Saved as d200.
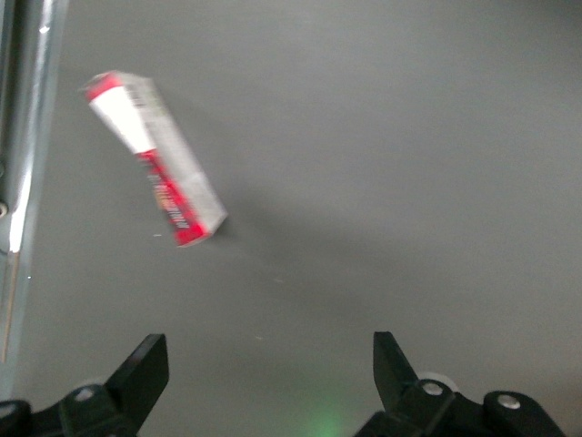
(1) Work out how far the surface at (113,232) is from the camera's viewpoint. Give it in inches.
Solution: Around 21.5 inches.
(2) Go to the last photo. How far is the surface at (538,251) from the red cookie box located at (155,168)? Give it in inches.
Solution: Around 21.5 inches.
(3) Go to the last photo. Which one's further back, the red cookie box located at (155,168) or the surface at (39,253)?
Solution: The surface at (39,253).
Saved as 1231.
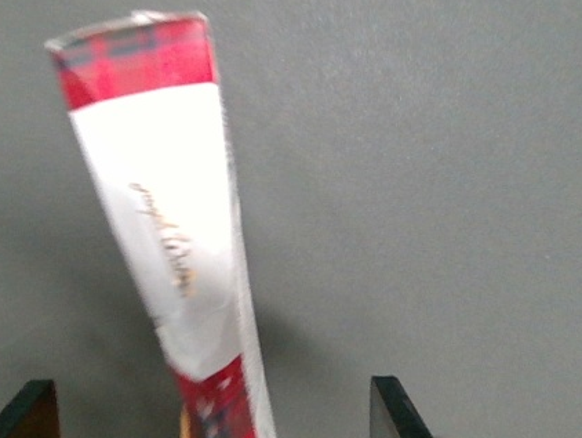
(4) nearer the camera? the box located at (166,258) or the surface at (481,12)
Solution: The box located at (166,258).
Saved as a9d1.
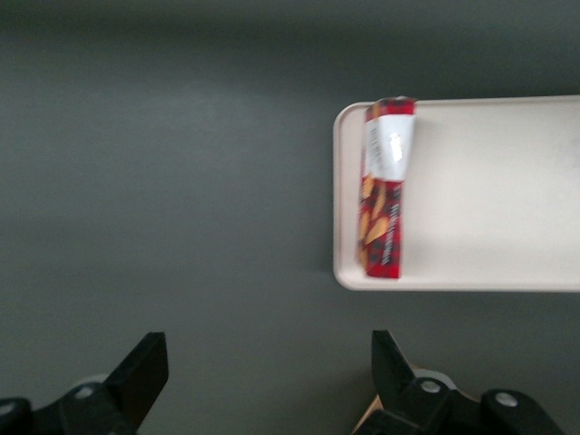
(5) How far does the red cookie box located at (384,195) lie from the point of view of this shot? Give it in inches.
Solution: Around 16.4 inches.
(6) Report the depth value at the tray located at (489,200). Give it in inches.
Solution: Around 19.1 inches.
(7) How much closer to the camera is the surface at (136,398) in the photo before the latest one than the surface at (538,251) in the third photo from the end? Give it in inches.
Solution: 10.5 inches.
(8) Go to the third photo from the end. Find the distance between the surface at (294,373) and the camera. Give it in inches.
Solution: Around 24.0 inches.
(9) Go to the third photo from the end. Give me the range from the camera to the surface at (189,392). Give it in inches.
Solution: Around 24.9 inches.
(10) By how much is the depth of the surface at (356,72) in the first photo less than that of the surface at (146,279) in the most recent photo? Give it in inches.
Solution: 3.8 inches.
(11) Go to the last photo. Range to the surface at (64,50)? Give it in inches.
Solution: Around 20.1 inches.
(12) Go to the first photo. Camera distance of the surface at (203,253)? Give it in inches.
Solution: Around 21.6 inches.
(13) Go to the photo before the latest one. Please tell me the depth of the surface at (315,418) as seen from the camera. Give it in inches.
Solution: Around 10.4 inches.
